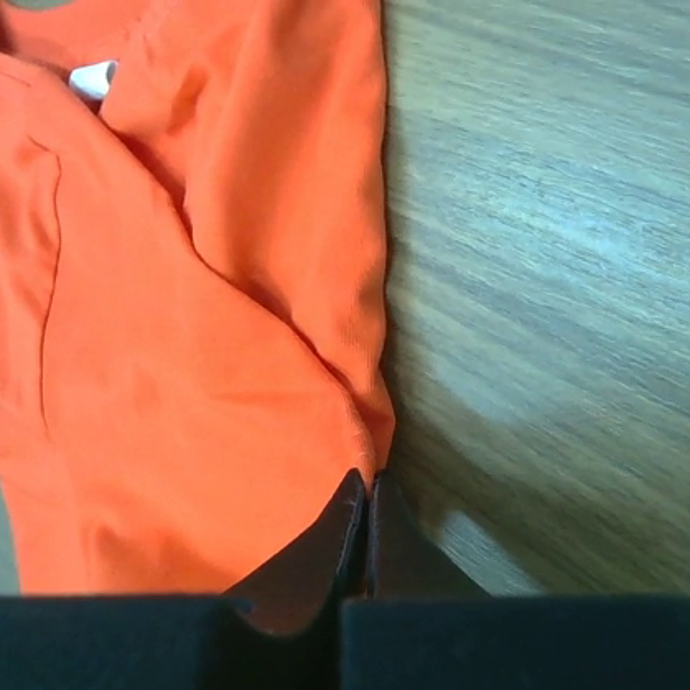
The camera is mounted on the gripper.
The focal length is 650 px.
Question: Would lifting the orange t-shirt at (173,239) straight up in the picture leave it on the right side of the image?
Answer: No

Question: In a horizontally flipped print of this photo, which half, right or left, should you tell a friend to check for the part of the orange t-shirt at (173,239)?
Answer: Right

